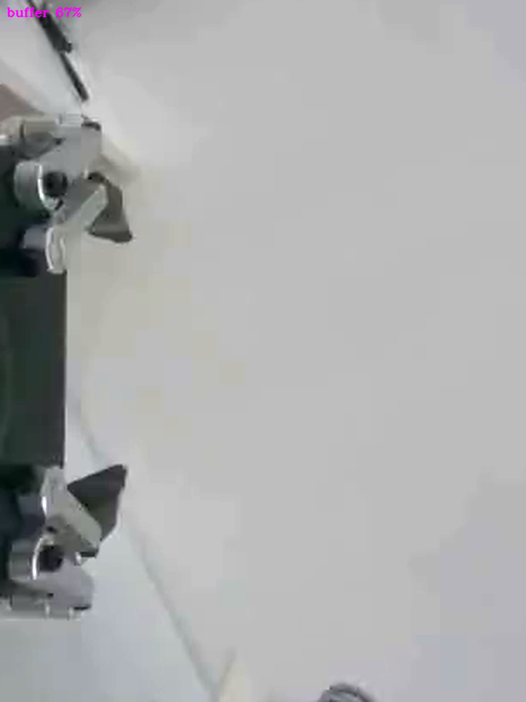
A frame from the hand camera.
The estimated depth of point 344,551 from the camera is sixty centimetres.
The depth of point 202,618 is sixty-three centimetres.
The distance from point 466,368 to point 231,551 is thirty-two centimetres.
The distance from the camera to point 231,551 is sixty-three centimetres.
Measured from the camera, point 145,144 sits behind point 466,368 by nine centimetres.
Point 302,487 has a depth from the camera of sixty-one centimetres.
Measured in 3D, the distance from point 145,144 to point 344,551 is fifty-one centimetres.
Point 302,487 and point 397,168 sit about thirty-five centimetres from each other.
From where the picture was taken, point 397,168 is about sixty centimetres away.
